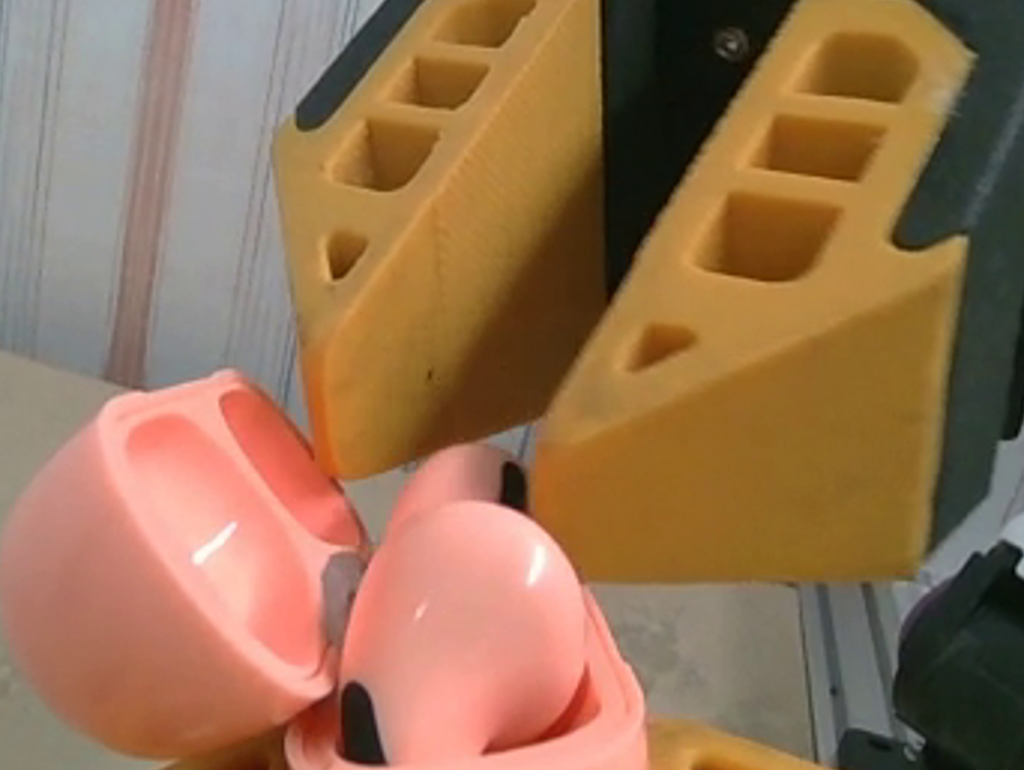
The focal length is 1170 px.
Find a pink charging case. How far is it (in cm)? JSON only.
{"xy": [178, 555], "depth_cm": 6.4}
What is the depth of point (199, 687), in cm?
6.6
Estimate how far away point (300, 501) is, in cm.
8.9
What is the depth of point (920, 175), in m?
0.099
